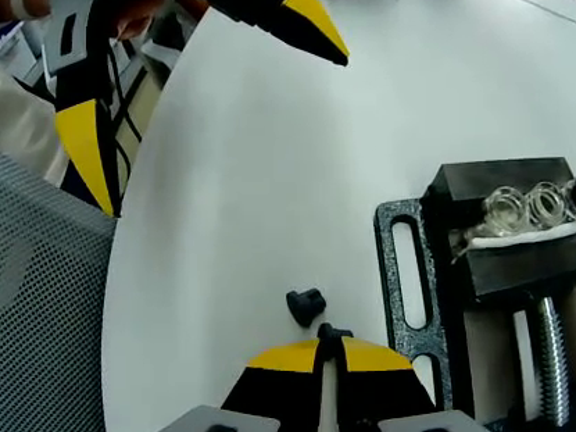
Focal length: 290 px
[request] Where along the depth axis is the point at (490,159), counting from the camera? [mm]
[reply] 159
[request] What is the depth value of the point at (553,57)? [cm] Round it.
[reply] 19
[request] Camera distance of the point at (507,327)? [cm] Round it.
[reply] 9
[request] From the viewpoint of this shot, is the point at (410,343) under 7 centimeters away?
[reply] no
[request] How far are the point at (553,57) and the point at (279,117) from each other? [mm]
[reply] 319
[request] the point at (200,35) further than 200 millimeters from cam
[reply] yes
